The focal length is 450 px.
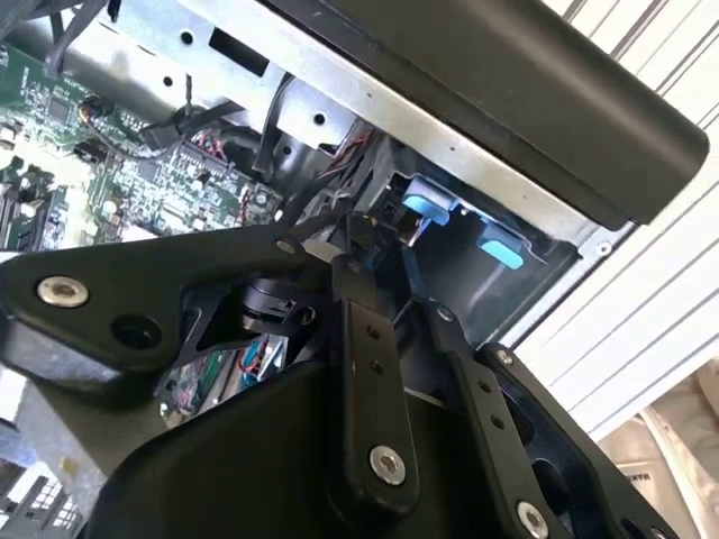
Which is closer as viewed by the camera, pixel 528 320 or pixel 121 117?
pixel 528 320

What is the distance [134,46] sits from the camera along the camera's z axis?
0.857ft

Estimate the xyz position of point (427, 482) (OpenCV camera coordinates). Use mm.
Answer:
(11, 35, 72)

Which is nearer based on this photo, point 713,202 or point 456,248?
point 456,248

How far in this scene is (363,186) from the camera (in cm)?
18.1

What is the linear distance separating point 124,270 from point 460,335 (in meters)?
0.079

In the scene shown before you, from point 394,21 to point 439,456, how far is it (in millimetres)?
101

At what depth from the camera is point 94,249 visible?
77 millimetres

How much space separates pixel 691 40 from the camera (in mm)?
261

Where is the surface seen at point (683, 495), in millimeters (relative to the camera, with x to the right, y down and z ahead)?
(375, 262, 507)

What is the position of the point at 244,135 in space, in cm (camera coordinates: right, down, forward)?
(-6.9, -8.1, 26.9)

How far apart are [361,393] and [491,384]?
0.033m

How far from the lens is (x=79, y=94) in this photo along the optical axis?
0.867 ft

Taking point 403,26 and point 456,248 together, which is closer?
point 403,26

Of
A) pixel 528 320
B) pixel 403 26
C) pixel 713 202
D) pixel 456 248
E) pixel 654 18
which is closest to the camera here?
pixel 403 26

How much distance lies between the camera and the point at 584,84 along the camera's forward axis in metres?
0.119

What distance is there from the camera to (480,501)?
68 millimetres

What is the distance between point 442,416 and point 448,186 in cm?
8.4

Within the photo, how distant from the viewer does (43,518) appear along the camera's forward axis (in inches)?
12.85

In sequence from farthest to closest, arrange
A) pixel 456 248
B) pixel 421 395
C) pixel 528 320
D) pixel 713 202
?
pixel 713 202
pixel 456 248
pixel 528 320
pixel 421 395

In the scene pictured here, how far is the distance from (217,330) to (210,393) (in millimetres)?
231

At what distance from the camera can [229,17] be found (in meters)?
0.112
